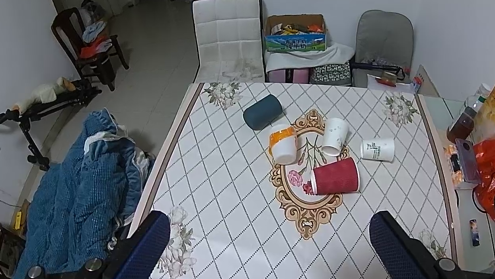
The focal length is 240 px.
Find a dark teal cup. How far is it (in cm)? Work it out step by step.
Pixel: (262, 111)
Edges: (246, 124), (280, 102)
Size in pixels = √((280 − 246)² + (124 − 102)²) = 40 px
Real size ≈ 11.9 cm
Distance = focal length × real size ÷ size in pixels = 240 × 11.9 ÷ 40 = 71.4 cm
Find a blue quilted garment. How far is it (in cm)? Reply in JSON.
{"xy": [75, 188], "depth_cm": 89.3}
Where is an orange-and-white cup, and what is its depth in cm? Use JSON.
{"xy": [283, 143], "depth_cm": 62.4}
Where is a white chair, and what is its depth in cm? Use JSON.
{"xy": [226, 37], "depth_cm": 135.6}
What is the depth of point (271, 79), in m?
1.395
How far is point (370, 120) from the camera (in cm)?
74.8
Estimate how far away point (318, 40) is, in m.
1.238
